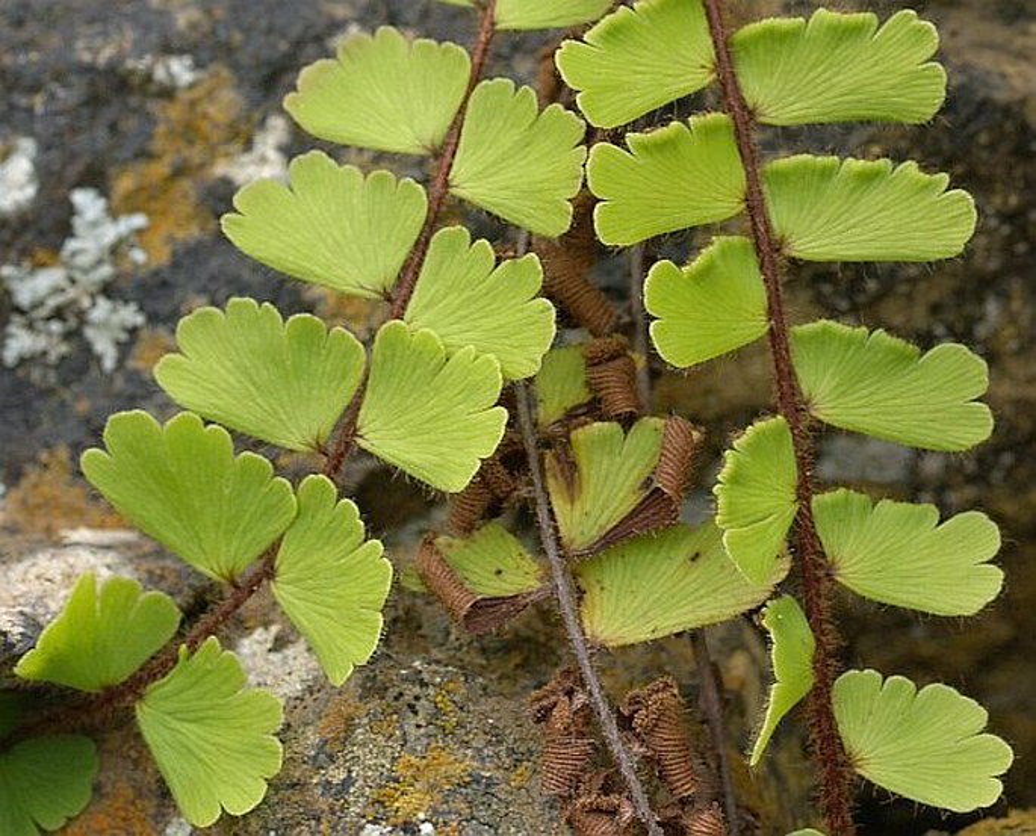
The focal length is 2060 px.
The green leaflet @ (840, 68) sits 16 cm from the camera.
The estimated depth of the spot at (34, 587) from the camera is 17 cm.
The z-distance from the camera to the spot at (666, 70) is 16 cm.
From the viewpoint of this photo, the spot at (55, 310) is 20 cm away.
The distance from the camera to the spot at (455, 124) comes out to 17 cm.
